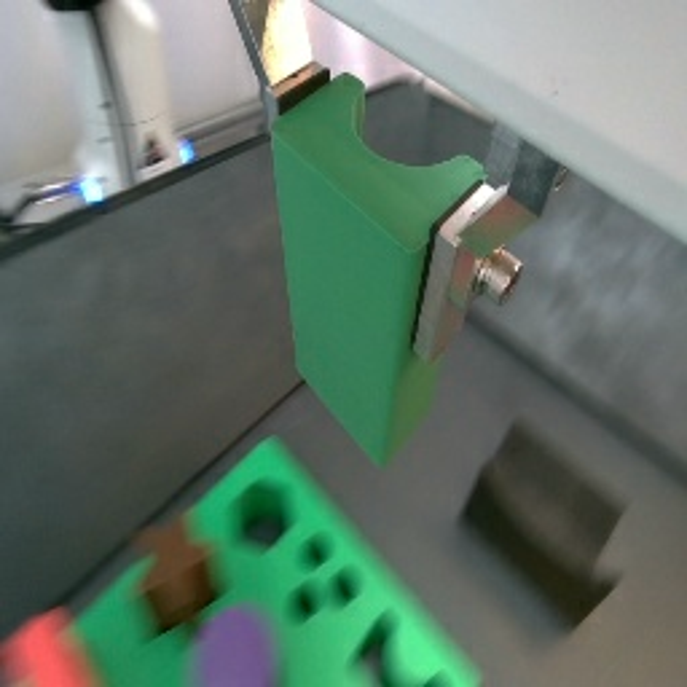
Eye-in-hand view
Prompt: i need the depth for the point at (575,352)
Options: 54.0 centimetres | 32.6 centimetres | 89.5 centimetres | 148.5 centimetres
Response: 54.0 centimetres

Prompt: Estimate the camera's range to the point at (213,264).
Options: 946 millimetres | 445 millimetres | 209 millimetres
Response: 445 millimetres

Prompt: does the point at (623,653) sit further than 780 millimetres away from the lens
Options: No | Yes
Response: No

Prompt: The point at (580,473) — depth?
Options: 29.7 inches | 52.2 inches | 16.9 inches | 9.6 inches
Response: 16.9 inches

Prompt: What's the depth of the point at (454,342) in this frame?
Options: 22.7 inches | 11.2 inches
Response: 22.7 inches

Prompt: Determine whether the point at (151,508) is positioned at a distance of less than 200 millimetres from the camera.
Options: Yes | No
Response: No

